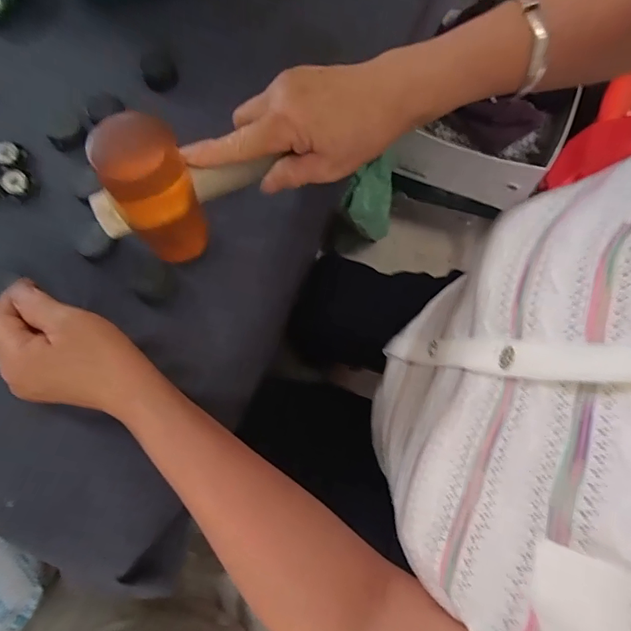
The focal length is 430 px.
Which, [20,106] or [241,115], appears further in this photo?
[20,106]

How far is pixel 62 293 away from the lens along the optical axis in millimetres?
363

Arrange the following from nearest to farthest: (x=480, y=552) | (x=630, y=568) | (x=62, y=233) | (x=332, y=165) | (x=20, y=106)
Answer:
(x=630, y=568), (x=480, y=552), (x=332, y=165), (x=62, y=233), (x=20, y=106)

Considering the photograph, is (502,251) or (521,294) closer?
(521,294)

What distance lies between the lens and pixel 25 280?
29.5 cm

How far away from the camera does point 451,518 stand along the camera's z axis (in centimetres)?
21.2

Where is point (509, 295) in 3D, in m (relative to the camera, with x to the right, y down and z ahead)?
(0.106, -0.011, 0.239)

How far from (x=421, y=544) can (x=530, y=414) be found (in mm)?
87

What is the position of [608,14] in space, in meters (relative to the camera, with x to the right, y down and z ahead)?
(0.180, -0.184, 0.277)

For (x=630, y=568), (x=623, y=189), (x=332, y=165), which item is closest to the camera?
(x=630, y=568)

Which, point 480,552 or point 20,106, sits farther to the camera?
point 20,106

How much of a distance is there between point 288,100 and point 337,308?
10.43 inches

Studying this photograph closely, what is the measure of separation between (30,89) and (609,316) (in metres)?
0.54

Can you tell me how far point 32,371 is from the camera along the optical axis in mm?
260

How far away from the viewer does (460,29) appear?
28.6 centimetres

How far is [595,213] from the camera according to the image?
0.700 feet

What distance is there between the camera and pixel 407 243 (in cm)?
95.1

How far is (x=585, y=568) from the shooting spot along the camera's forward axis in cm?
14.3

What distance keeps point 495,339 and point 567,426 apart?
0.07 meters

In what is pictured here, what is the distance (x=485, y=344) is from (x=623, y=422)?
9.6cm

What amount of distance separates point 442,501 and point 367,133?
0.22 meters

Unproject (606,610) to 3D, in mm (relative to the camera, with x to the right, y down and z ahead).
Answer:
(91, 93, 136)

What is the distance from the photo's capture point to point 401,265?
94.4 cm
